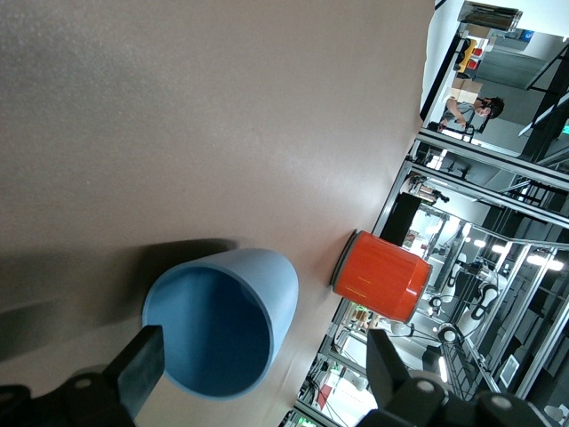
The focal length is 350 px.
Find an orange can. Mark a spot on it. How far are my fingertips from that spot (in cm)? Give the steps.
Where the fingertips would meet: at (265, 347), depth ≈ 16.4 cm
Orange can: at (380, 276), depth ≈ 81.2 cm
Ahead = object depth − fingertip depth = 81.2 − 16.4 = 64.8 cm
Right of the fingertips ≈ 22.9 cm
Down from the fingertips ≈ 7.7 cm
Total distance = √(ahead² + right² + down²) = √(64.8² + 22.9² + 7.7²) = 69.2 cm
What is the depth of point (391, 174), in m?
1.146
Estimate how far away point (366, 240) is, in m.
0.863
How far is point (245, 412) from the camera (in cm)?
58.7
